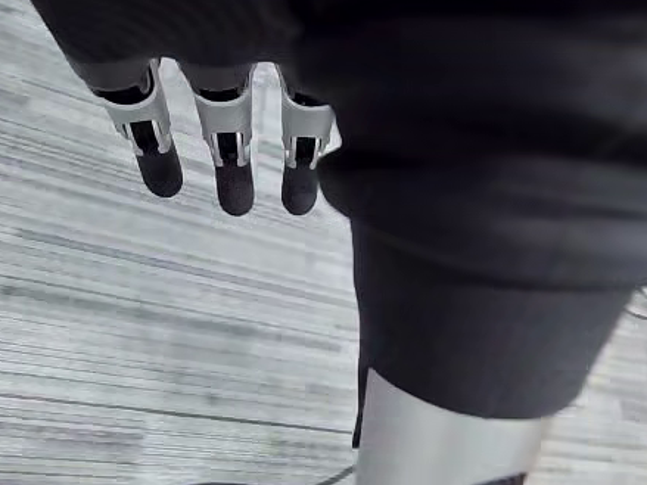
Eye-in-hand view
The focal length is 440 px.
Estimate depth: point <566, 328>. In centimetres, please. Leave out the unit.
6.5
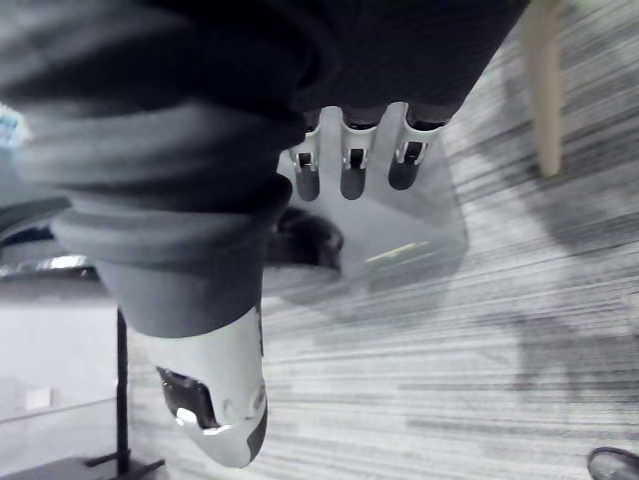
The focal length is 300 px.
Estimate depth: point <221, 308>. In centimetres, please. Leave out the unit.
7.9
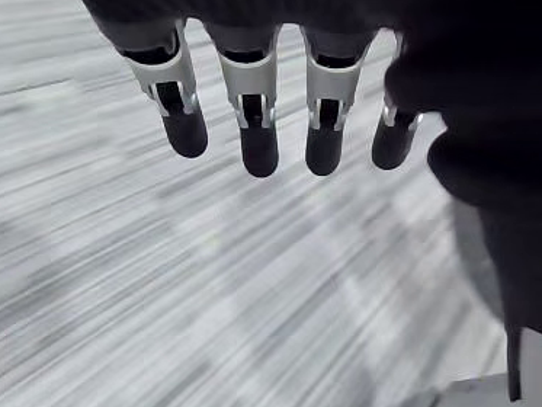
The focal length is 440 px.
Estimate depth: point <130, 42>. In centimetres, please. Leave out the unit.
10.2
